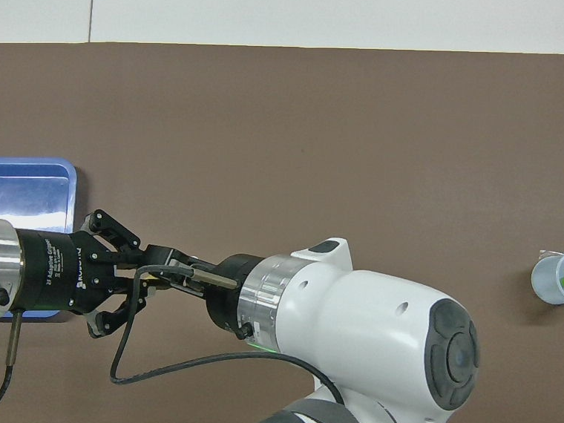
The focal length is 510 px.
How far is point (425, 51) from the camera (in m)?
0.93
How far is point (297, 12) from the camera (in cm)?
94.4
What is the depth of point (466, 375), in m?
0.34
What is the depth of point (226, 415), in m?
0.84
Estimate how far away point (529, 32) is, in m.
0.94
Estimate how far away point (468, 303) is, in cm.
87.4
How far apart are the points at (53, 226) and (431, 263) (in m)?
0.66
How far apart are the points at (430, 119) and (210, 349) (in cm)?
56.4
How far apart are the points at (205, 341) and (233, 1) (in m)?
0.62
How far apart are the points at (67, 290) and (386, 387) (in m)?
0.31
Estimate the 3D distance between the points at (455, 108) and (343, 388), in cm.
69.8
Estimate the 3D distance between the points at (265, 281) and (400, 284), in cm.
11.5
